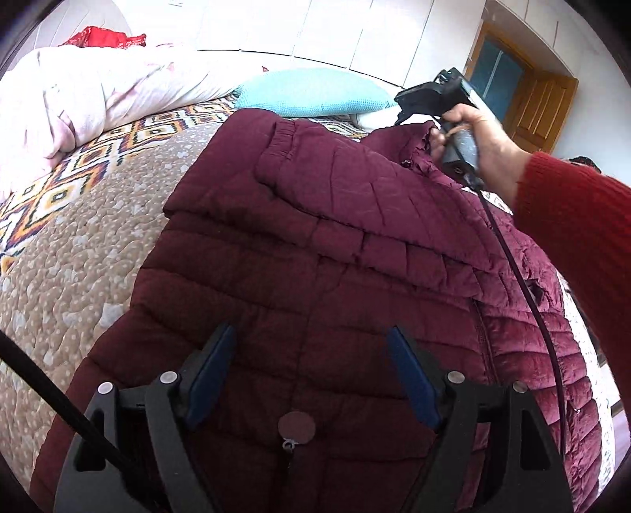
I need to know if point (118, 354) is closer than 2 inches to the camera.
No
I need to know if the jacket seen at (315, 236) is closer than 10 inches to the camera.
Yes
I need to know if point (427, 161) is closer than 27 inches to the camera.
Yes
I need to know if point (271, 380) is closer than 2 inches to the camera.
No
I need to know if point (204, 222) is closer than 12 inches to the camera.
Yes
I need to know if point (228, 244) is closer than 9 inches to the camera.
Yes
From the camera's point of view, is point (401, 255) more than 4 inches away?
Yes
